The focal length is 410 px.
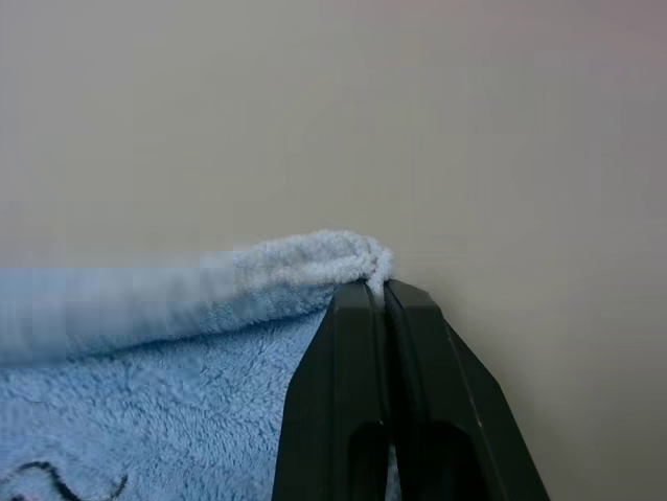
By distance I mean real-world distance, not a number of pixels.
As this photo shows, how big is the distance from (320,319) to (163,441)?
0.141 ft

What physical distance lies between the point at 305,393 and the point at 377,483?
17 mm

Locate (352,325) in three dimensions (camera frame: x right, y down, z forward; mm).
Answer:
(3, 13, 71)

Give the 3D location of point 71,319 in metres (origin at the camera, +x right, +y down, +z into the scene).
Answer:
(-0.059, 0.016, 0.091)

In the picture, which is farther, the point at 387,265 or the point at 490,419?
the point at 387,265

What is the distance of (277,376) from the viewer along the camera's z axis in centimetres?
9.2

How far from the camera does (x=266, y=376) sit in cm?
9.2

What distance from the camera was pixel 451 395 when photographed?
0.061 m

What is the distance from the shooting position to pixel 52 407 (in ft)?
0.291

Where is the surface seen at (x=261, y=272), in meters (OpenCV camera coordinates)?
(-0.017, 0.005, 0.096)

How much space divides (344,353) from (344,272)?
0.028 m

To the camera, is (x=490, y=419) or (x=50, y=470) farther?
(x=50, y=470)

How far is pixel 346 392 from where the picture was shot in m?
0.061

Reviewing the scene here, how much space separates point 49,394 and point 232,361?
0.132 feet

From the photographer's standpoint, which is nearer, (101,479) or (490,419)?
(490,419)

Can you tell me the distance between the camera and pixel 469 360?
0.068 meters

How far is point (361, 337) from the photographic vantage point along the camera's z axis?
6.9 cm

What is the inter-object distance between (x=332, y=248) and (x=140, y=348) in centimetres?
4.9

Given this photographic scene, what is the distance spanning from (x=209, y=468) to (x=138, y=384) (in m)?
0.024

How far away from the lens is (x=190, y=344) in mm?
94

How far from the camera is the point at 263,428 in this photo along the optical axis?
87mm
